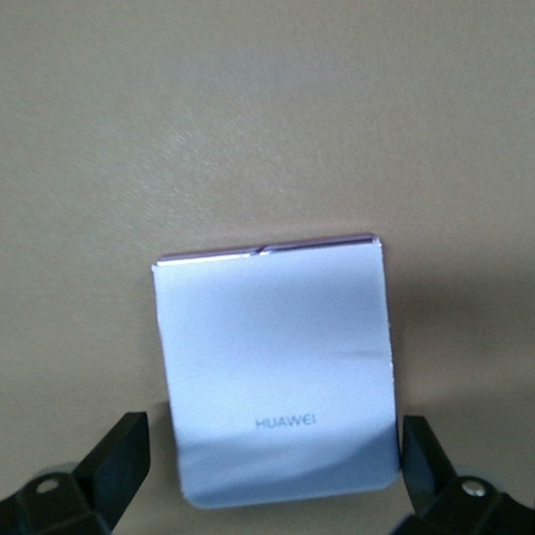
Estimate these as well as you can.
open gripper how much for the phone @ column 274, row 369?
About 0.075 m.
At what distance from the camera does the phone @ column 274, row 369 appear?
0.143 m or so.
